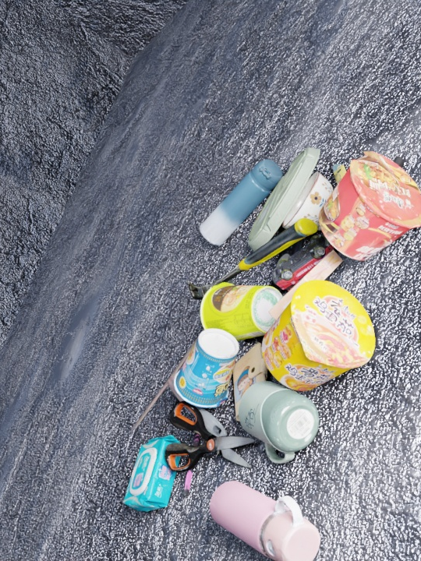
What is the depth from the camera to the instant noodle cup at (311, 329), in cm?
100.3
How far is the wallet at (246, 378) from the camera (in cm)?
119.0
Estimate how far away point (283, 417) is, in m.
0.98
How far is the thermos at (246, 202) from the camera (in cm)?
152.9
